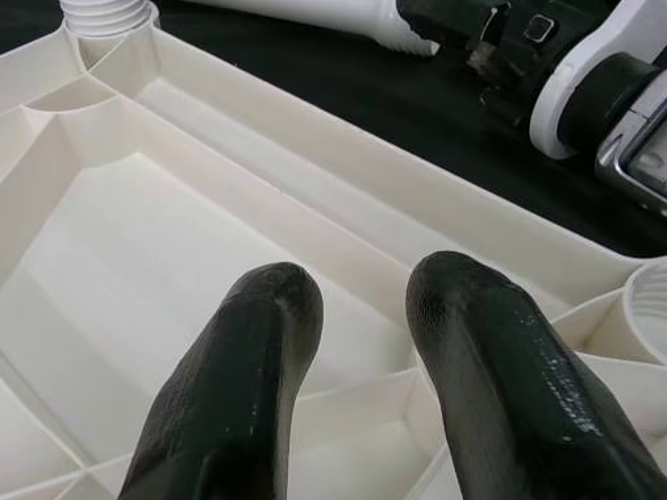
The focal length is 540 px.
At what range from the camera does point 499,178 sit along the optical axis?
0.246 m

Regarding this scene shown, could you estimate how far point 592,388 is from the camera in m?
0.063

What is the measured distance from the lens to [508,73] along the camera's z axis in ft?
0.803

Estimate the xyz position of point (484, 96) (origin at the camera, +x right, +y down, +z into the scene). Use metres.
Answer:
(0.073, -0.075, 0.261)

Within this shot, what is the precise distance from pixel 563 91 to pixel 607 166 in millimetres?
36

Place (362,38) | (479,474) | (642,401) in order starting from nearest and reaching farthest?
(479,474), (642,401), (362,38)

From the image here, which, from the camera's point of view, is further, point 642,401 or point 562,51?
point 562,51

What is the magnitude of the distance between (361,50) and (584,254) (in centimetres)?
19.8

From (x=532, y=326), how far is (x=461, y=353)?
0.011 meters

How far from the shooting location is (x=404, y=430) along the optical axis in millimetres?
172

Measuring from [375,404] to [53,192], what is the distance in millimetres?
175

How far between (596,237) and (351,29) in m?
0.195

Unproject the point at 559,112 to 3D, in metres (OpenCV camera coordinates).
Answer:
(0.097, -0.059, 0.230)

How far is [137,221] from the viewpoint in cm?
22.9

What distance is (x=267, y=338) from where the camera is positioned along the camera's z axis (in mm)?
71

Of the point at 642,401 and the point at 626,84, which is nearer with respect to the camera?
the point at 642,401

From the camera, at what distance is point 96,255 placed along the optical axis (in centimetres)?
21.8

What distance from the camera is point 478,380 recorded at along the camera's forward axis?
0.070 metres

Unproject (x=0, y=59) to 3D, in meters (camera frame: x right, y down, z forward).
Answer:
(-0.168, -0.096, 0.261)

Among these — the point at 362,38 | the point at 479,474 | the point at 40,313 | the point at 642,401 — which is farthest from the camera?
the point at 362,38

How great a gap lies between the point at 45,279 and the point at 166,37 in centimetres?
14.5

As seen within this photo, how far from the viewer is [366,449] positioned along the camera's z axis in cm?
16.8
